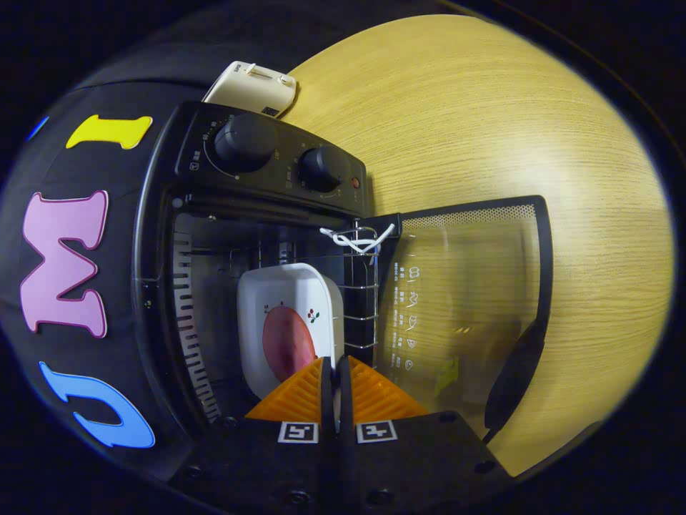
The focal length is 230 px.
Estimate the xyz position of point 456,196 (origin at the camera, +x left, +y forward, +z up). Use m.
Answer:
(-0.093, 0.170, 0.058)

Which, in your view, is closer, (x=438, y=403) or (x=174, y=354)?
(x=174, y=354)

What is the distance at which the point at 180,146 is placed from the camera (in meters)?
0.085

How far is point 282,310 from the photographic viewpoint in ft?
0.639

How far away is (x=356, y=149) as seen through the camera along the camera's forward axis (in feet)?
0.768

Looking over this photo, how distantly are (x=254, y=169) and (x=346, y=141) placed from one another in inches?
6.69

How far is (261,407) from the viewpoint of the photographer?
80 millimetres

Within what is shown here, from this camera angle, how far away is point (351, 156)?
181 millimetres

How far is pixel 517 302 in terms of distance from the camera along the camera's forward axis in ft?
0.447

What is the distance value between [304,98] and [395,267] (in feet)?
1.139

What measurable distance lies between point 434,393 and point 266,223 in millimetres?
217

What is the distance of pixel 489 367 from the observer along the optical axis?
14.3 cm

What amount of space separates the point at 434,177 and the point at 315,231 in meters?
0.115

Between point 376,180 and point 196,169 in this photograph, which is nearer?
point 196,169

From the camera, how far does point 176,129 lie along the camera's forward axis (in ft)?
0.266

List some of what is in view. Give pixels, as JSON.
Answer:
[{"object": "wooden worktop", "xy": [517, 129]}, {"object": "toaster oven", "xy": [216, 286]}]

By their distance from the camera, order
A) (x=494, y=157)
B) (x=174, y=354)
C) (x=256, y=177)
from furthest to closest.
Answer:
(x=494, y=157), (x=256, y=177), (x=174, y=354)

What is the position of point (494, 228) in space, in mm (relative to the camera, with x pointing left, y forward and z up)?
(-114, 149, 26)
